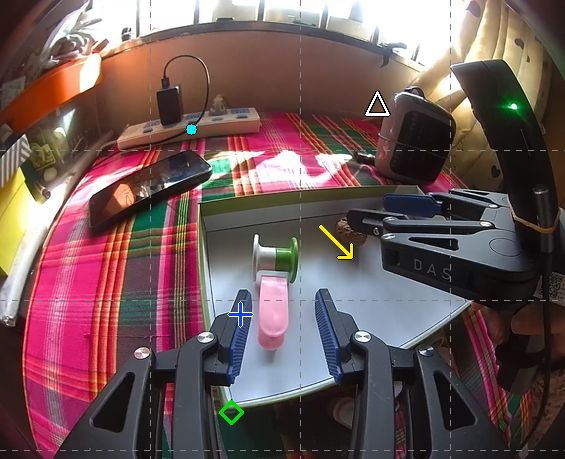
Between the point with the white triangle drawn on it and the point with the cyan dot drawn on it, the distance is four hundred fifty-nine millimetres.
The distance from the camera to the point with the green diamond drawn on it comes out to one hundred one millimetres.
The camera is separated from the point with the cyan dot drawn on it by two hundred ninety-five millimetres.
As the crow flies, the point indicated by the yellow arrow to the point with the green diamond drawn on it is one hundred fifty-five millimetres.
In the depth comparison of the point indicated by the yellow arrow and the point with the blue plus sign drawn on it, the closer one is the point with the blue plus sign drawn on it.
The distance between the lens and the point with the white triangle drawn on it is four hundred forty-eight millimetres.
